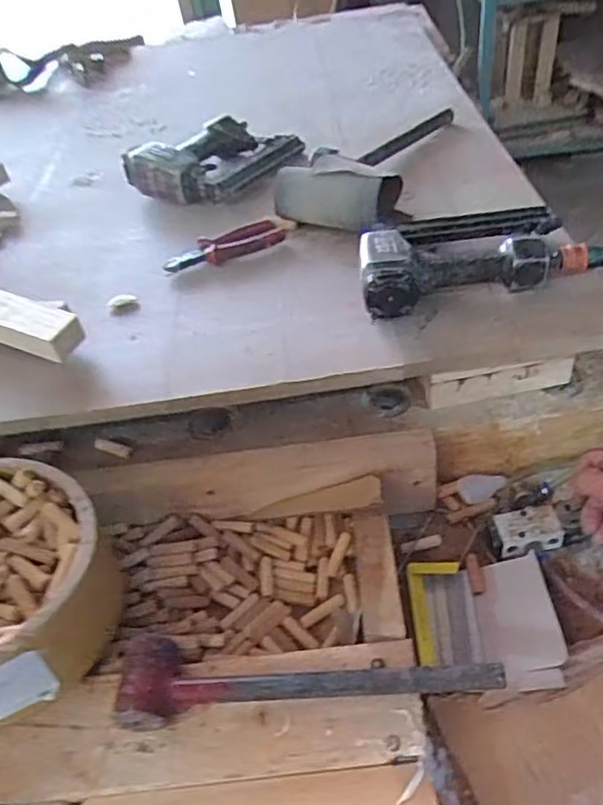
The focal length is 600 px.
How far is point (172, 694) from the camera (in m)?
0.472
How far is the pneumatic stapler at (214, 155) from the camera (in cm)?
90.3
